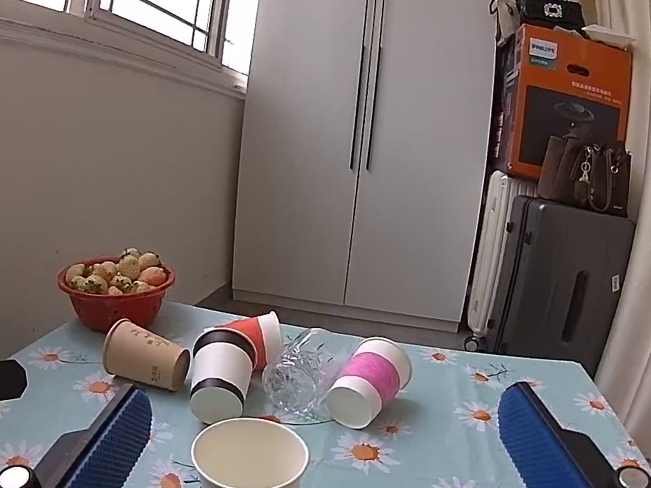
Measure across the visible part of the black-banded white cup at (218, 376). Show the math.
Actual span ~ 6.2 cm
Opposite edges: (190, 372), (249, 381)
Apparent span = sqrt((249 - 190)**2 + (381 - 372)**2) = 60 px
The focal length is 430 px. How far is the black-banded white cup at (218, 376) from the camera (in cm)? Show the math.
Distance = focal length * actual span / apparent span = 430 * 6.2 / 60 = 44.4 cm
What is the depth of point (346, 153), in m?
1.684
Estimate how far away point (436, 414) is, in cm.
47.0
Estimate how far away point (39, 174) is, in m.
0.754
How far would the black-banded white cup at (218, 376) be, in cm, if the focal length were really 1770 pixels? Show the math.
Distance = focal length * actual span / apparent span = 1770 * 6.2 / 60 = 182.9 cm
